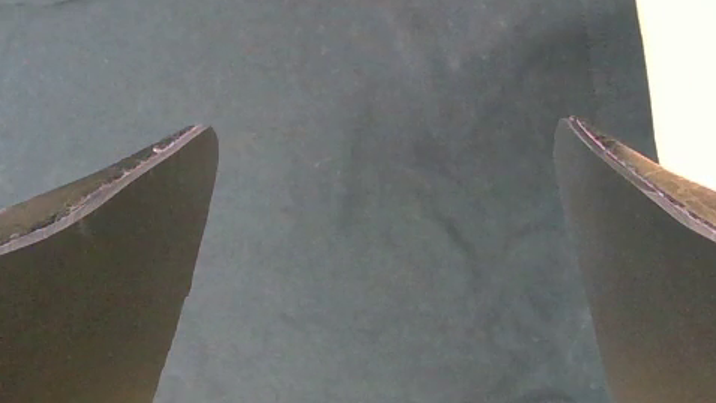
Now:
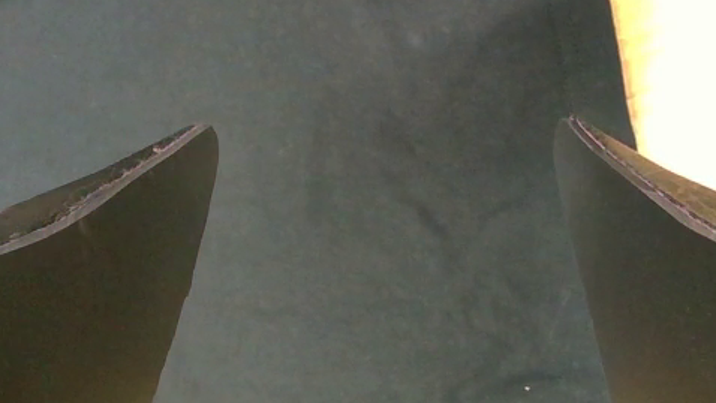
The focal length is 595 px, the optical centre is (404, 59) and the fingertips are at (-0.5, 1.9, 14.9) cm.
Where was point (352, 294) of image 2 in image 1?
[377, 305]
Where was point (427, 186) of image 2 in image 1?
[457, 204]
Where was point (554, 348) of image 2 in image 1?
[572, 369]
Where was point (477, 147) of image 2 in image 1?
[508, 169]
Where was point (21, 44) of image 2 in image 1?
[75, 48]
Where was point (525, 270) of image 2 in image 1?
[548, 290]
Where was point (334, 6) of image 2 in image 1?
[379, 29]
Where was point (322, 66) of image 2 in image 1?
[363, 85]
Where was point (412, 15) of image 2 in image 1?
[453, 41]
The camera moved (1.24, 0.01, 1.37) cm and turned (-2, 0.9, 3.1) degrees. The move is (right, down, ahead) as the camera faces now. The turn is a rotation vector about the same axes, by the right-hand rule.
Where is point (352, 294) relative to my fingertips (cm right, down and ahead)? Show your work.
Same point in image 1: (377, 305)
Lens distortion: small
With the camera's turn undone = (377, 305) rotated by (2, -0.9, -3.1) degrees = (381, 283)
Shift in x = 381 - 352 = 29 px
Pixels from centre = 381 - 404 = -23 px
Depth = (focal length * move right - pixels from centre * move ahead) / shift = (595 * 1.24 - (-23) * 1.37) / 29 = (737.8 - (-31.51)) / 29 = 769.31 / 29 = 26.5 cm
Right of the camera = (x - centre x) * depth / focal length = (352 - 404) * 26.5 / 595 = -2.3 cm
Down from the camera = (y - centre y) * depth / focal length = (294 - 59) * 26.5 / 595 = 10.5 cm
From the fingertips = (right, down, depth) - fingertips = (-2.3, 10.5, 26.5) - (-0.5, 1.9, 14.9) = (-1.8, 8.6, 11.6) cm
Between the fingers? no
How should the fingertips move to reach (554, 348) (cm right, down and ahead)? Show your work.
Same point in image 1: (572, 369)
Lens distortion: small
With the camera's turn undone = (572, 369) rotated by (2, -0.9, -3.1) degrees = (575, 333)
Shift in x = 575 - 554 = 21 px
Pixels from centre = 575 - 404 = 171 px
Depth = (focal length * move right - pixels from centre * move ahead) / shift = (595 * 1.24 - 171 * 1.37) / 21 = (737.8 - 234.27) / 21 = 503.53 / 21 = 24.0 cm
Right of the camera ≈ 6.1 cm
Down from the camera ≈ 11.8 cm
From the fingertips = (right, down, depth) - fingertips = (6.1, 11.8, 24.0) - (-0.5, 1.9, 14.9) = (6.6, 9.9, 9.1) cm
Between the fingers? no
